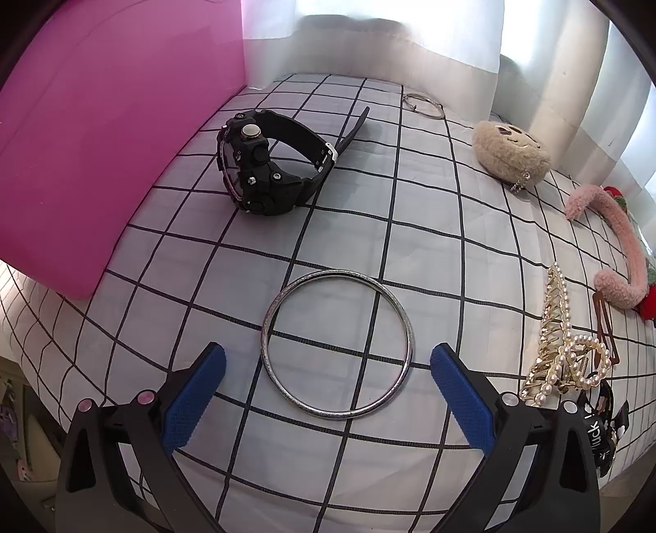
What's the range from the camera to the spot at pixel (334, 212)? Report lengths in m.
0.148 m
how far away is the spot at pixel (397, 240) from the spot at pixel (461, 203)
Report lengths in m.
0.062 m
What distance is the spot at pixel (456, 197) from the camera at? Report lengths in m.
0.155 m
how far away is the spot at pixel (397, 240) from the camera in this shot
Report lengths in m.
0.140 m
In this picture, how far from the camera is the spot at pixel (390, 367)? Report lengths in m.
0.111 m
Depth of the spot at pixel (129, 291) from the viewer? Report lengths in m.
0.125 m
